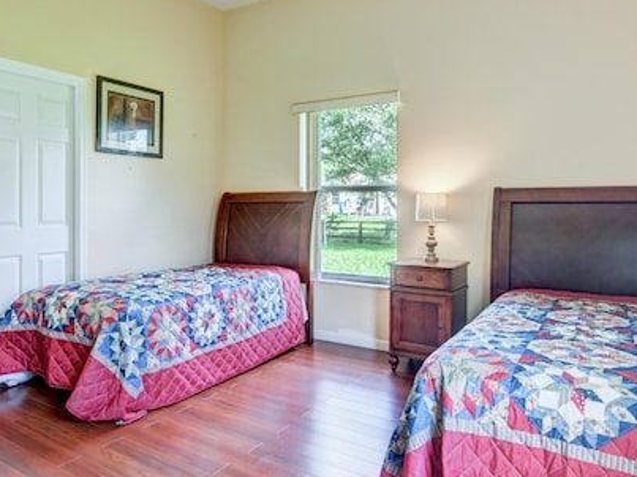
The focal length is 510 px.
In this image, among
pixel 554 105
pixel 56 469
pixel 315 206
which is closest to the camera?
pixel 56 469

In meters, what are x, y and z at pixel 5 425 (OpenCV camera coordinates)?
(-1.68, 1.00, 2.66)

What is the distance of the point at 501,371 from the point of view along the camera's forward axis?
1944mm

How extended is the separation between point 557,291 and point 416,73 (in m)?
1.89

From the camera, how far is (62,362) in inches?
115

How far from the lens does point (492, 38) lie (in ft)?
12.5

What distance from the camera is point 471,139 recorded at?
12.9ft

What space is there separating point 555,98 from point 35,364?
3845 mm

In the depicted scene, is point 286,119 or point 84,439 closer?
point 84,439

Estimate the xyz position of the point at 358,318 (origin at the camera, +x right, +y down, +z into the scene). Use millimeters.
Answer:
(317, 664, 4465)

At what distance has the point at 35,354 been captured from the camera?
310 cm

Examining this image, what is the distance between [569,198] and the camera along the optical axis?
359 centimetres

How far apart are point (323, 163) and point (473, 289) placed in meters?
1.66

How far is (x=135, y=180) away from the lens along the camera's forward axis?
410 centimetres

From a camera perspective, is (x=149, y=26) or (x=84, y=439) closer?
(x=84, y=439)

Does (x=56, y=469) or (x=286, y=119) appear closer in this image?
(x=56, y=469)

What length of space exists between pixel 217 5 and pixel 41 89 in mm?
2177

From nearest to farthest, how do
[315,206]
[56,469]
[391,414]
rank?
[56,469] < [391,414] < [315,206]

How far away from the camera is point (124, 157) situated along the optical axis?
13.1 ft

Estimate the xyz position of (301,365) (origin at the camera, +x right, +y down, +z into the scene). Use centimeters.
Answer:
(-14, 93, 389)

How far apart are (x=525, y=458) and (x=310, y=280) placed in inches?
111

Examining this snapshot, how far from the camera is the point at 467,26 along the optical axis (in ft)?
12.7

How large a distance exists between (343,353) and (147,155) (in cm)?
231
